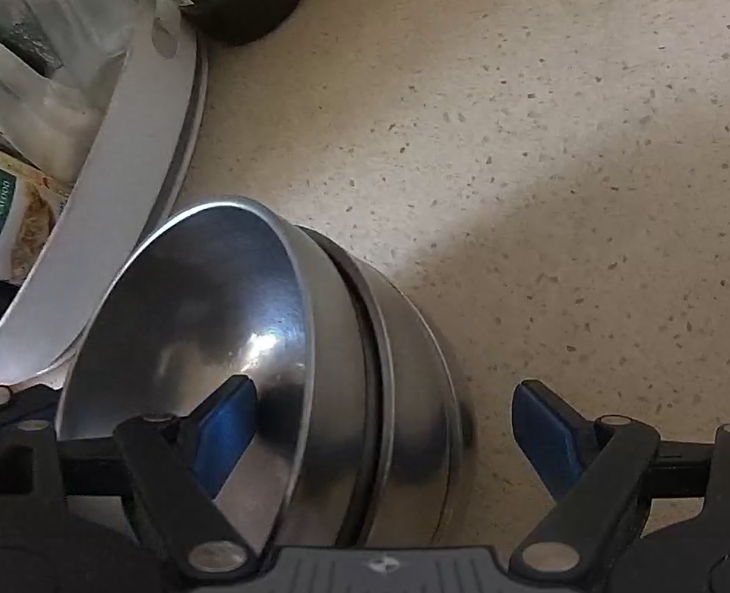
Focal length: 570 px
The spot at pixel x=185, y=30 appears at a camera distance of 26.6 centimeters.
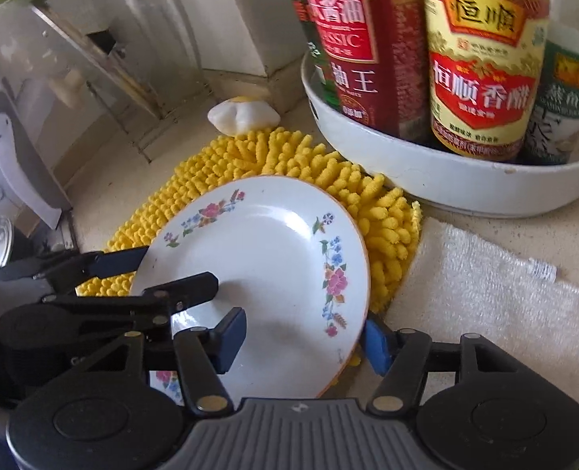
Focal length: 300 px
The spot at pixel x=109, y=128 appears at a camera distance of 44.4 centimeters.
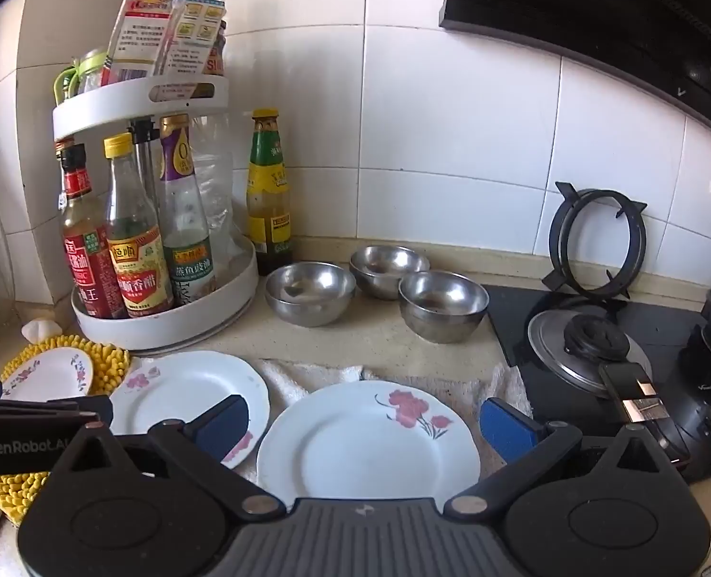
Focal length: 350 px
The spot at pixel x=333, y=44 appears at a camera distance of 45.9 centimeters.
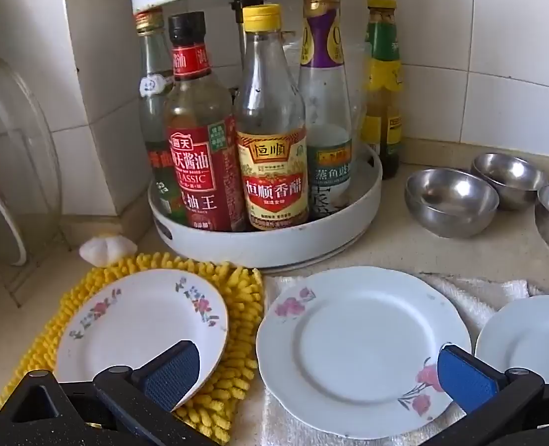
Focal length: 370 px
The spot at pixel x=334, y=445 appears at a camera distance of 21.4 centimeters.
